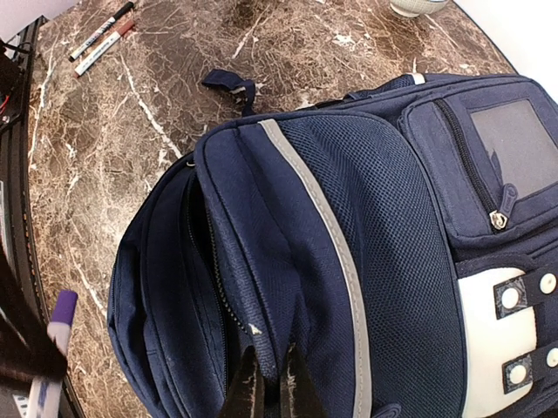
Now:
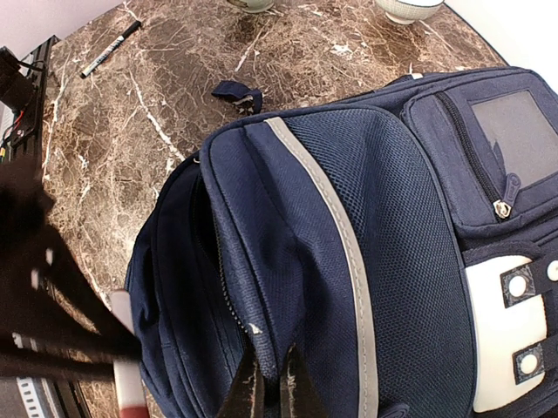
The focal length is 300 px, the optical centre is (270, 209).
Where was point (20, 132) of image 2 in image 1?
[5, 118]
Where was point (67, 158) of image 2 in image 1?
[54, 146]
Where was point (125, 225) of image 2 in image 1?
[116, 219]
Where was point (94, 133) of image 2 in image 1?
[83, 120]
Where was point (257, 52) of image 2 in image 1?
[256, 39]
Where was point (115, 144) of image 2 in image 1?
[104, 132]
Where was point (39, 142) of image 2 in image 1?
[25, 129]
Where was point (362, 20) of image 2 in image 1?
[365, 10]
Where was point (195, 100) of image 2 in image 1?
[190, 88]
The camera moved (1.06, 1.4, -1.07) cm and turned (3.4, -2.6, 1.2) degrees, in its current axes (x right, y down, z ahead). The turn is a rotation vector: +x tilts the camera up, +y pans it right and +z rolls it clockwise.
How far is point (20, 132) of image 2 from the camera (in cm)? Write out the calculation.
Same point in image 1: (5, 118)
Lens distortion: too large to triangulate
Estimated depth ~ 37.9 cm
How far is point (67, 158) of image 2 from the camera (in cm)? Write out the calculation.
Same point in image 1: (54, 146)
Lens distortion: too large to triangulate
Estimated depth ~ 35.2 cm
